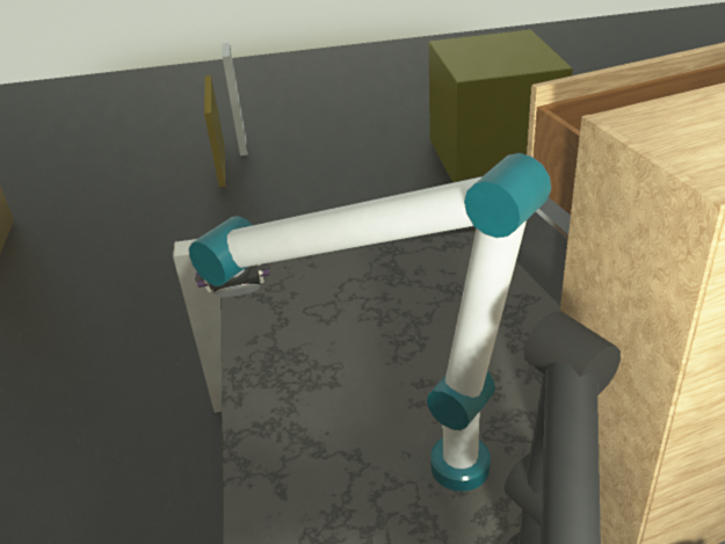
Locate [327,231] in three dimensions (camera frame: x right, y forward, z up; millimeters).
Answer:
(-45, 972, 53)

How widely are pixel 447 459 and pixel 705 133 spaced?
63.7 cm

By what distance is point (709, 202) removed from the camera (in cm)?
69.6

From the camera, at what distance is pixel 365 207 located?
95.0 cm

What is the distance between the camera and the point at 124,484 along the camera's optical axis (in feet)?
7.322

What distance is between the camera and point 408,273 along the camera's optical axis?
5.472ft

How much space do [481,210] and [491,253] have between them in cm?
6.7

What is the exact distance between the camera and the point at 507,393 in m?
1.351

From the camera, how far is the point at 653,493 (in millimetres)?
930

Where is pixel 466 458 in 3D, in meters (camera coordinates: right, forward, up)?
(0.164, 1.168, -0.292)

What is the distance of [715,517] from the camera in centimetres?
103.1

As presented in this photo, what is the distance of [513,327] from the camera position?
149.6 cm

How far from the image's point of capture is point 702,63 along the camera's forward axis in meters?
1.036

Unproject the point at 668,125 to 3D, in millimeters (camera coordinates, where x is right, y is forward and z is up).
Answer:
(340, 822, 162)
